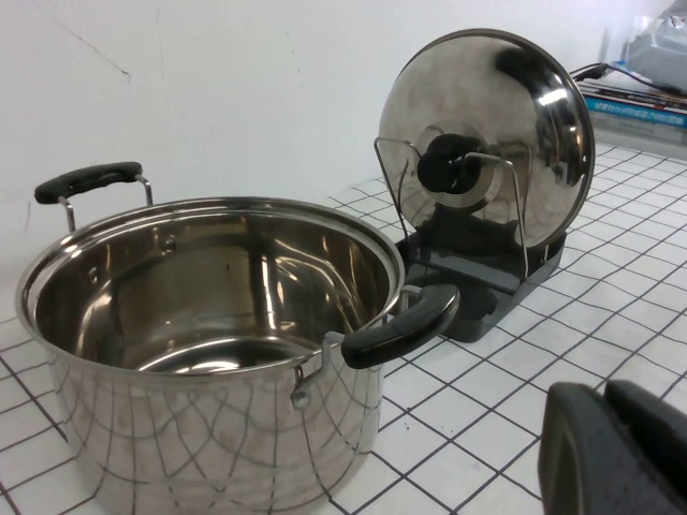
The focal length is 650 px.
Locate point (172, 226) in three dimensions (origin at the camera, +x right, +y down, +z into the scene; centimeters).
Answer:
(-12.7, -3.0, 49.2)

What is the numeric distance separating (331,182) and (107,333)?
0.435 meters

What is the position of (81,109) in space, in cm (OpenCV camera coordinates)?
(-22.4, -13.5, 56.6)

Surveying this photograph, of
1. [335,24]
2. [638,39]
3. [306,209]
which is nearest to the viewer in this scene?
[306,209]

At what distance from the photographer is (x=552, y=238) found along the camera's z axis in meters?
0.571

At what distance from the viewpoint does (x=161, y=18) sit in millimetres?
587

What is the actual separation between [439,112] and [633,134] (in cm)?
65.9

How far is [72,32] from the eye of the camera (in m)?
0.537

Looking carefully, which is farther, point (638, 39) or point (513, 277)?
point (638, 39)

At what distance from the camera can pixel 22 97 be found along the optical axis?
20.78 inches

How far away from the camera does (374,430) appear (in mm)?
421

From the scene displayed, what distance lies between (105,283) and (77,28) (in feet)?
0.754

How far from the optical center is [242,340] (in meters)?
0.519

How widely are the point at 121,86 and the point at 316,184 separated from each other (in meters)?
0.292

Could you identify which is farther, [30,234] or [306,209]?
[30,234]

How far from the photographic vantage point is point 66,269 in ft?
1.353

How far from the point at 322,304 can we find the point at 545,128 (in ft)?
0.747

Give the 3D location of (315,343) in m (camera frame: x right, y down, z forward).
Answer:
(-0.019, 0.061, 0.504)

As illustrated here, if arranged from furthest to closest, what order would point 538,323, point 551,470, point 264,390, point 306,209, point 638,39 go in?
point 638,39 → point 538,323 → point 306,209 → point 264,390 → point 551,470

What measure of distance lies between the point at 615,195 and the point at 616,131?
294 mm

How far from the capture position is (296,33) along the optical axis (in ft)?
2.309

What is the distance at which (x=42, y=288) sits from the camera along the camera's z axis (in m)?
0.379

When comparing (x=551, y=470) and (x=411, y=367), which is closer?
(x=551, y=470)
